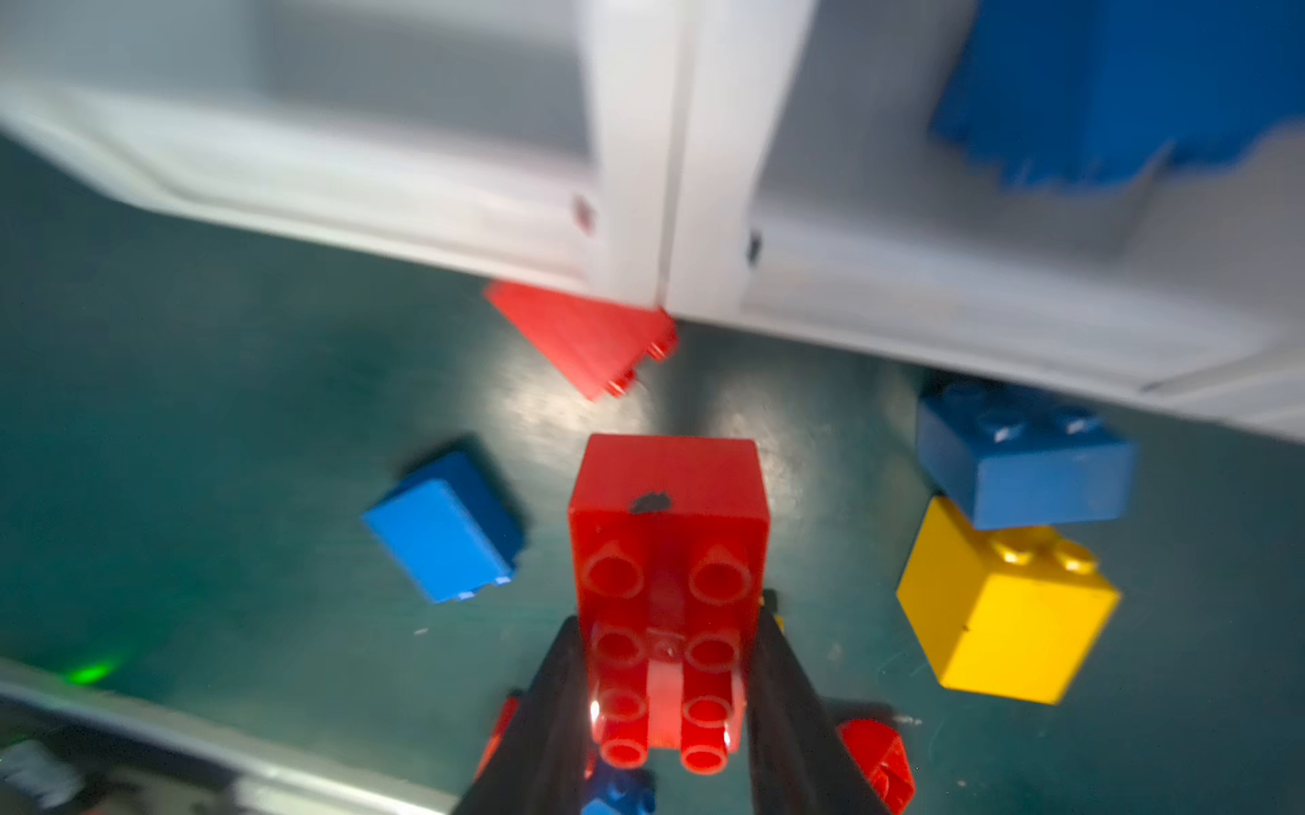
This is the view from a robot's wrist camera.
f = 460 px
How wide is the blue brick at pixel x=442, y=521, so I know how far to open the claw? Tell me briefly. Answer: Looks like 37 millimetres.
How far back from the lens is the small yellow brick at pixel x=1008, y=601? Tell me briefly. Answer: Roughly 122 millimetres from the viewpoint.
